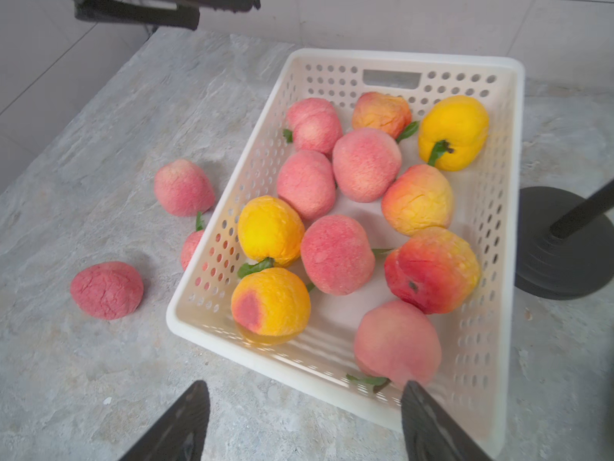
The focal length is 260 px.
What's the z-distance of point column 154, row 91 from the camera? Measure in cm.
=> 51.4
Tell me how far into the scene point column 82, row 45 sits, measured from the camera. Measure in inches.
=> 22.4
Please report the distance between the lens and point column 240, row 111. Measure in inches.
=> 17.6
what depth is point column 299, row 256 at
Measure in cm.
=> 29.7
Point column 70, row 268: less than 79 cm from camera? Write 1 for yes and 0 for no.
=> 1
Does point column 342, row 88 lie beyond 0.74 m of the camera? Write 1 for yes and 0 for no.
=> 0
